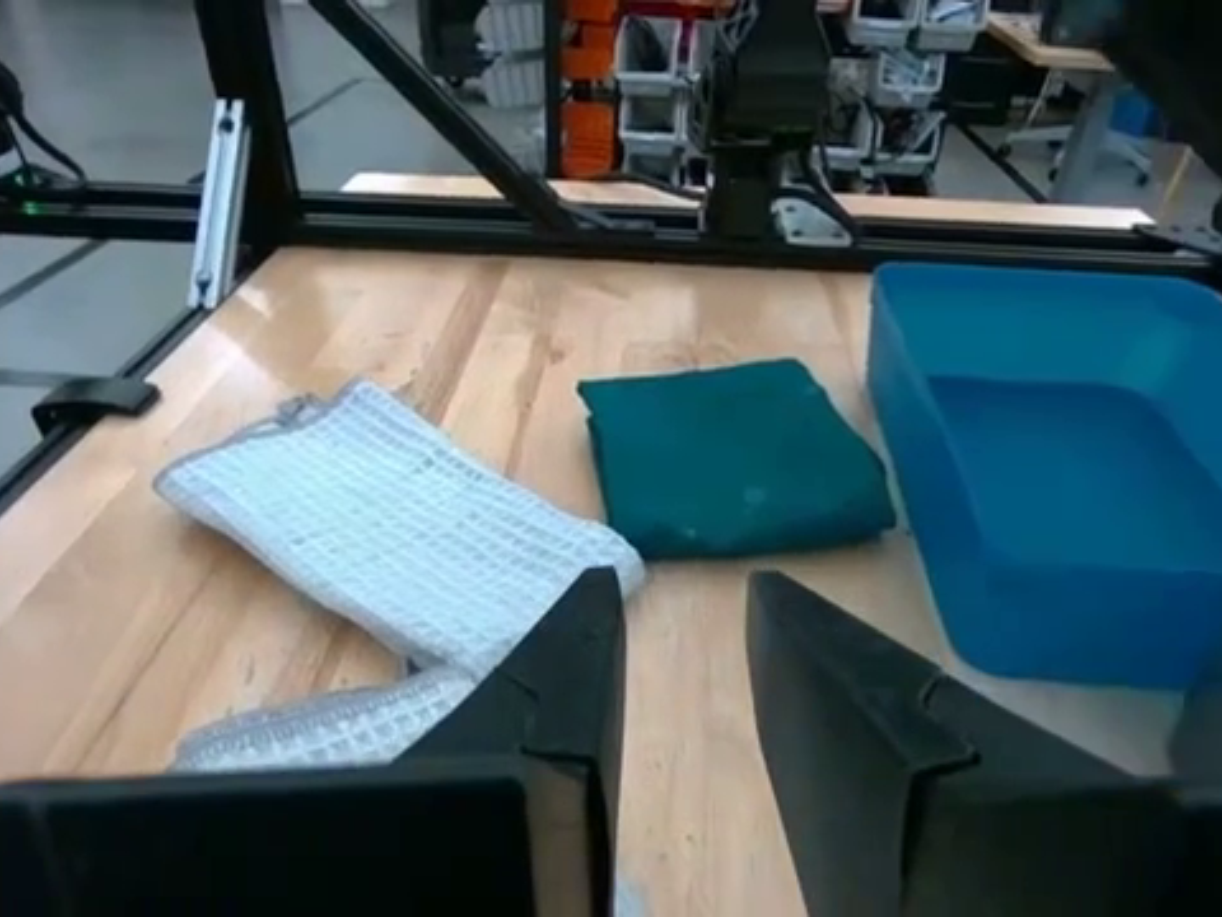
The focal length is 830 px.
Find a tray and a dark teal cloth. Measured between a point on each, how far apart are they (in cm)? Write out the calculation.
Tray: pixel (1073, 485), depth ≈ 41.9 cm
Dark teal cloth: pixel (729, 457), depth ≈ 39.0 cm
Offset across the image ≈ 18.1 cm
Depth offset = 41.9 − 39.0 = 2.9 cm
Straight-line distance = √(offset across the image² + depth offset²) = √(18.1² + 2.9²) = 18.3 cm
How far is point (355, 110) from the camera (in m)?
3.75
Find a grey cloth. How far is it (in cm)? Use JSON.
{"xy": [385, 520], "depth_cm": 35.4}
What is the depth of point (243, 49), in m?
0.56
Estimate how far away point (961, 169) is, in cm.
336.3
